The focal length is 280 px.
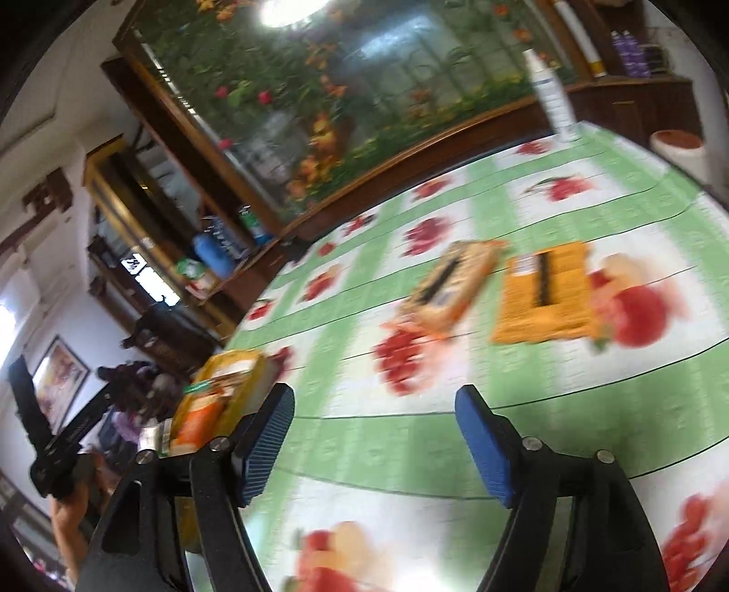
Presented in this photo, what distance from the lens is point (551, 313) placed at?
0.153 meters

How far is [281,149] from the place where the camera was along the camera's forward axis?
3.904ft

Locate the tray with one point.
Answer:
(237, 365)

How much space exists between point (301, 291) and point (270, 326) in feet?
0.291

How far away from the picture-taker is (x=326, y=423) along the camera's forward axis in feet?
0.770

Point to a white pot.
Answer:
(679, 146)

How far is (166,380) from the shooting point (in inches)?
103.04

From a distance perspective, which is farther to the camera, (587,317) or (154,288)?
(154,288)

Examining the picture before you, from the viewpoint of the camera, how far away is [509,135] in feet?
2.854

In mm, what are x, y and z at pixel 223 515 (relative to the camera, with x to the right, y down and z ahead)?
(-34, 46, 45)

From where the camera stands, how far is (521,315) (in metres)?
0.168

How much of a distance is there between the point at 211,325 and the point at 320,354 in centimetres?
231.6

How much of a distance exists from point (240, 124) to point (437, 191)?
4.211 ft

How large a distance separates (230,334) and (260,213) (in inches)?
49.33

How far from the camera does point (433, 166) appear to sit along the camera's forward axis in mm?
1064

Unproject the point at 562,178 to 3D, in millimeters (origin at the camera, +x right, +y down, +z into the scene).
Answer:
(243, -172, 267)

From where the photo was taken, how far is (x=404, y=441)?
17.8 cm

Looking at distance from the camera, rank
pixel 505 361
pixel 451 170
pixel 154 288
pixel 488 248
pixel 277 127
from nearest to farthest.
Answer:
pixel 505 361 < pixel 488 248 < pixel 451 170 < pixel 277 127 < pixel 154 288

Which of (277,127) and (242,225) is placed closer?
(277,127)
